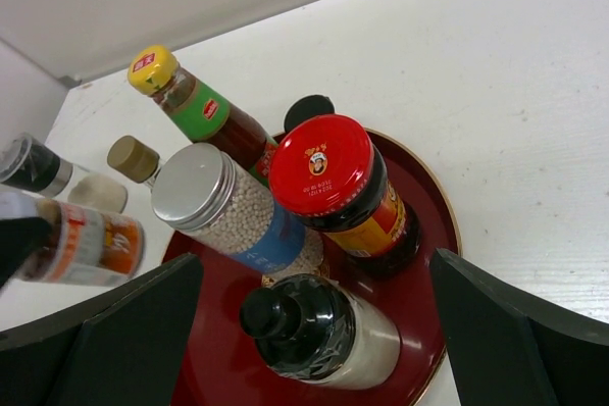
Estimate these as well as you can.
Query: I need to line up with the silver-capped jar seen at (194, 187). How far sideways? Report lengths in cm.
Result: It's 7.7 centimetres to the left.
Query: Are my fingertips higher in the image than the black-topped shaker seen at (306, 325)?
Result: Yes.
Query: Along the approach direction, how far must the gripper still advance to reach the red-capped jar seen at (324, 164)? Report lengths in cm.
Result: Roughly 8.5 centimetres ahead of the tips.
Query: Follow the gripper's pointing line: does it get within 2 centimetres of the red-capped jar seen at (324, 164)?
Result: no
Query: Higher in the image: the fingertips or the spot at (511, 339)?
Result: In the image, the fingertips appear higher than the spot at (511, 339).
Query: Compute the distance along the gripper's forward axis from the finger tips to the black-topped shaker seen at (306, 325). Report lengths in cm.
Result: About 0.8 centimetres along the axis.
